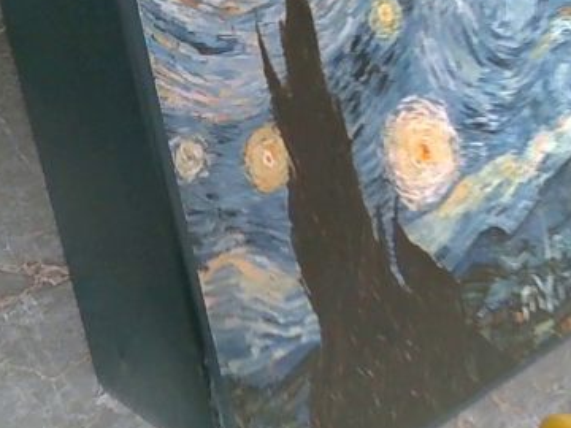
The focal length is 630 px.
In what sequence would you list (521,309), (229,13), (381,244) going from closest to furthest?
(229,13) → (381,244) → (521,309)

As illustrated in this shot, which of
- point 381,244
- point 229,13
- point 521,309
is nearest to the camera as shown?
point 229,13

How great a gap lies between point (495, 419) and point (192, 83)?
23.6 centimetres

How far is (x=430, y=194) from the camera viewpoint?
0.137m

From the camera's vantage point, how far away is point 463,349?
0.145 m

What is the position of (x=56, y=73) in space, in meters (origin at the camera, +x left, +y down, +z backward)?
(0.048, -0.030, -0.127)

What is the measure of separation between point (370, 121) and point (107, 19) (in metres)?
0.054

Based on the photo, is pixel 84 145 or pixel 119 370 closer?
pixel 84 145

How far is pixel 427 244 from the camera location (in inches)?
5.39

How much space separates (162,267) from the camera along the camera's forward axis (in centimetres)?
10.7

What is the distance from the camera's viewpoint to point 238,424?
0.358ft

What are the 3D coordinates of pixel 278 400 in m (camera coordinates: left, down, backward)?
(0.001, 0.034, -0.114)

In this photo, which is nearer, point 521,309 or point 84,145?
point 84,145

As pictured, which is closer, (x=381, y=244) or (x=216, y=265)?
(x=216, y=265)

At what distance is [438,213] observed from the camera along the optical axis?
139mm

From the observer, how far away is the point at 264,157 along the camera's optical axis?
110 millimetres

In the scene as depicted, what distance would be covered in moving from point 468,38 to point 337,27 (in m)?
0.039

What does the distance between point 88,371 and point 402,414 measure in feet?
0.281

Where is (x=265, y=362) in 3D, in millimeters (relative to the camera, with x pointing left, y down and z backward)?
(4, 27, -112)

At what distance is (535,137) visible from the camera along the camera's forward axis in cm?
15.9

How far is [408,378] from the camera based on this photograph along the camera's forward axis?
13.5cm
